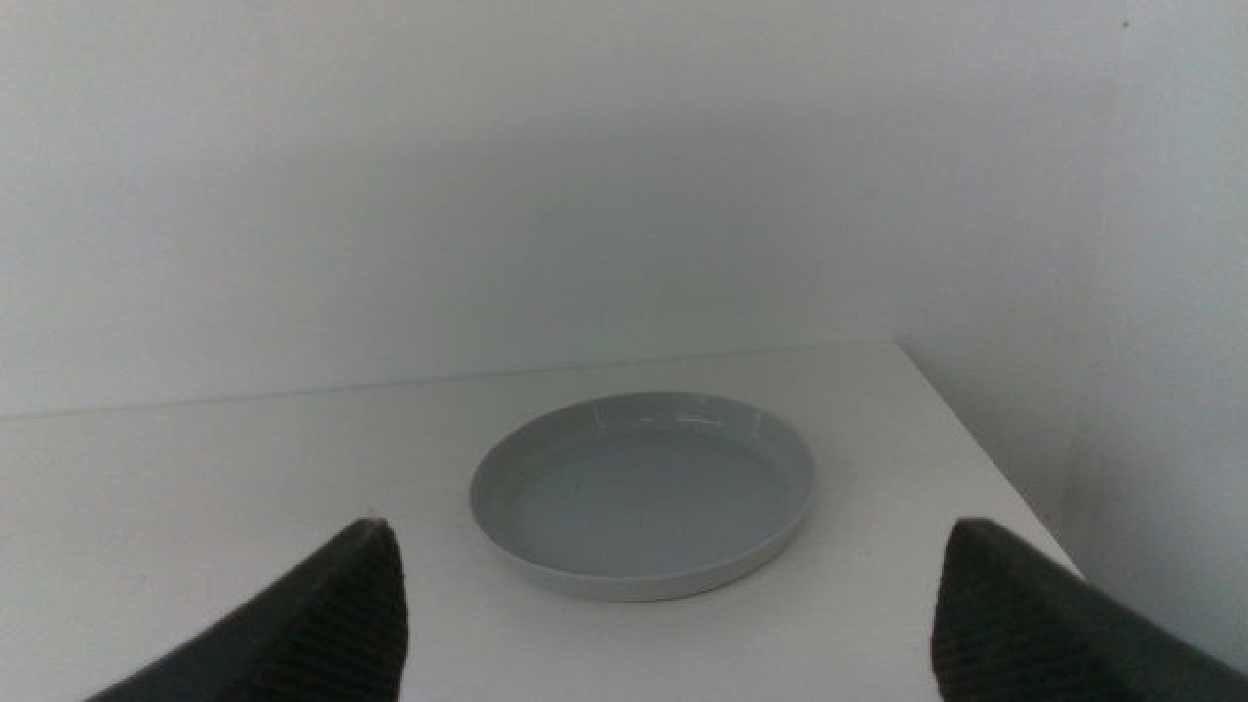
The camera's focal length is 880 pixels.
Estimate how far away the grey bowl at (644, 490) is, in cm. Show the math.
True size: about 17.9 cm
Edge pixels: (470, 496), (810, 496)
Size in pixels = 810 - 470 = 340 px
Depth = focal length * true size / size in pixels = 880 * 17.9 / 340 = 46.3 cm
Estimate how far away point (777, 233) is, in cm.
62.9
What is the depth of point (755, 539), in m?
0.442
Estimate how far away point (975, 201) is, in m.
0.627
